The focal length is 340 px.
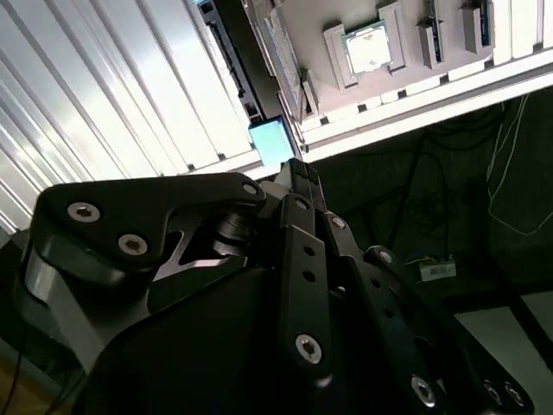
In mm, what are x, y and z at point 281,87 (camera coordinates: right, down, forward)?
(3, -66, 190)

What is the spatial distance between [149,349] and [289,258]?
0.129 feet

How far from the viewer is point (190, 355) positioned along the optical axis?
61 millimetres

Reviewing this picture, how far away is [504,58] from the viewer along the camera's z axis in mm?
310

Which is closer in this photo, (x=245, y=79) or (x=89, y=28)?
(x=245, y=79)

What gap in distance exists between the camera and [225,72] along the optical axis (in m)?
0.33

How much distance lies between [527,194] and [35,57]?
5.187ft

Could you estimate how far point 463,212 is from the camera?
1378 mm

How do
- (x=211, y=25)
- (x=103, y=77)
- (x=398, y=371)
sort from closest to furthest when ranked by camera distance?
(x=398, y=371), (x=211, y=25), (x=103, y=77)

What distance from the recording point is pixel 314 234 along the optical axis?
0.11m

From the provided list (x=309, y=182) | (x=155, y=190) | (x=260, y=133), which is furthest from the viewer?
(x=260, y=133)

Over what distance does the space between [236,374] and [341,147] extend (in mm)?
330

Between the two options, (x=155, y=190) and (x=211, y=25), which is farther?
(x=211, y=25)

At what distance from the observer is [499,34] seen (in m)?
0.30

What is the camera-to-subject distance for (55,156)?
39.8 centimetres

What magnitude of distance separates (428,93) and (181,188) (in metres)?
0.31

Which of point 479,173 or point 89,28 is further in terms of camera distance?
point 479,173

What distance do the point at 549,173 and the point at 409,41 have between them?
52.85 inches

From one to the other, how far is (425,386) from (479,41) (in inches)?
11.96

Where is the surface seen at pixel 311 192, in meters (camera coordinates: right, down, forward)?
(0.015, -0.006, 0.144)

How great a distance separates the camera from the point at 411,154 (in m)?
1.25

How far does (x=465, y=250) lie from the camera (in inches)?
58.27

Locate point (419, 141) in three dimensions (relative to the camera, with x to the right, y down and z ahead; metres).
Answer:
(0.516, -0.231, 1.219)
